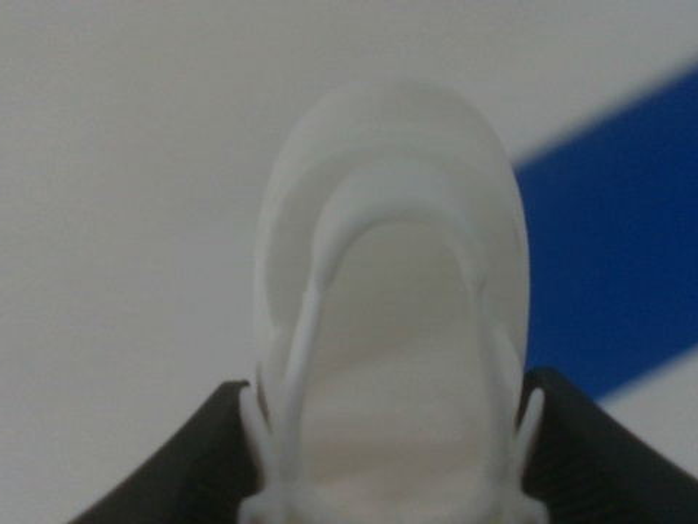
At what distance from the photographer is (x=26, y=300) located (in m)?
0.25

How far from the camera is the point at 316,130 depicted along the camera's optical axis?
239 millimetres

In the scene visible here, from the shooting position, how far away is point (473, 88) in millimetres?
238

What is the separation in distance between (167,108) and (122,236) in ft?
0.16

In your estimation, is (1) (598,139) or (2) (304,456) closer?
(2) (304,456)

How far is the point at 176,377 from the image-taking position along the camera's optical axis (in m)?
0.25

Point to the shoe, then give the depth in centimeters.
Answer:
[394, 291], 20.3 centimeters

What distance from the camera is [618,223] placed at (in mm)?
240

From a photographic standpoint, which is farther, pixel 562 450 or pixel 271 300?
pixel 271 300

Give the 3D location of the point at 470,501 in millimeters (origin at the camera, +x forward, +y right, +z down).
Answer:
(133, 25, 49)

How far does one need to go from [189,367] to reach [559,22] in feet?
0.60

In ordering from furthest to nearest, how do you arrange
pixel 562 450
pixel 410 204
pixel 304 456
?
pixel 410 204, pixel 304 456, pixel 562 450

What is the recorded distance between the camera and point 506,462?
13.9 cm

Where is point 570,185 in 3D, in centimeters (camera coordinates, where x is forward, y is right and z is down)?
(24.0, 8.2, -2.8)

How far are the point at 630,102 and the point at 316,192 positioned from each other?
11.6 centimetres

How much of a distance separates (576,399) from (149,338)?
0.601 ft

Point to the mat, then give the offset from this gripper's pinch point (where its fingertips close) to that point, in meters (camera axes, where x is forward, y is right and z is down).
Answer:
(692, 217), offset (0.119, 0.117, -0.046)

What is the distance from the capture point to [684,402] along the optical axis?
25.1cm

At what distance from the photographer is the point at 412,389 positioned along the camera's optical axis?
0.521ft
